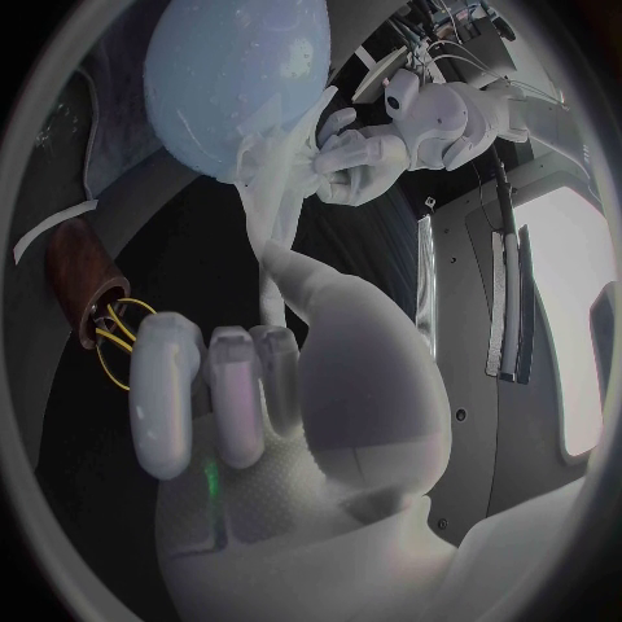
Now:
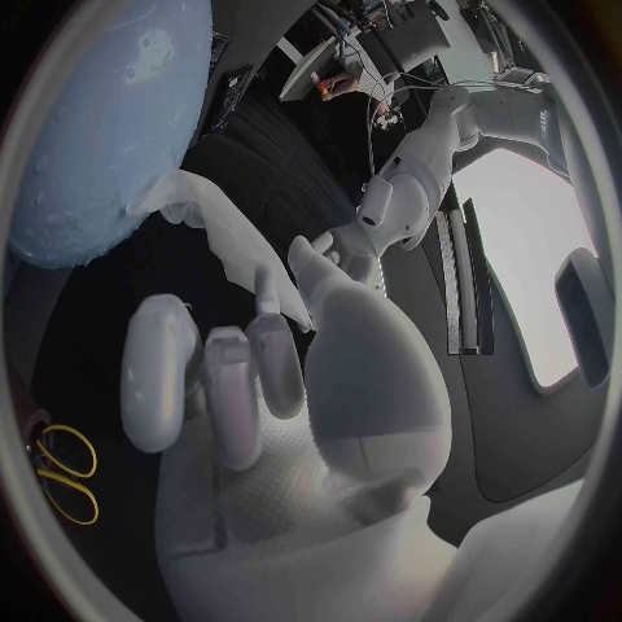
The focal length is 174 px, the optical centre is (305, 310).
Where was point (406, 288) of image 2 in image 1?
[457, 314]
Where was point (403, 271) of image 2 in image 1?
[457, 296]
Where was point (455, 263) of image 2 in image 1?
[505, 286]
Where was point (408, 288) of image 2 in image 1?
[460, 314]
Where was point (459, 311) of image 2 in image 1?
[503, 333]
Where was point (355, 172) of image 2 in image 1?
[421, 186]
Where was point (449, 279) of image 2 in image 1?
[497, 299]
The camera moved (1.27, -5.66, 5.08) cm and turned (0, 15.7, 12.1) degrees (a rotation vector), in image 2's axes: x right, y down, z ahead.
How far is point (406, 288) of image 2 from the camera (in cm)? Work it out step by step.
Match in image 1: (457, 314)
Lens distortion: too large to triangulate
Depth by eye ≈ 162.4 cm
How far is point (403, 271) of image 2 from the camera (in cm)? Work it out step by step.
Match in image 1: (457, 296)
Lens distortion: too large to triangulate
Depth by eye ≈ 171.2 cm
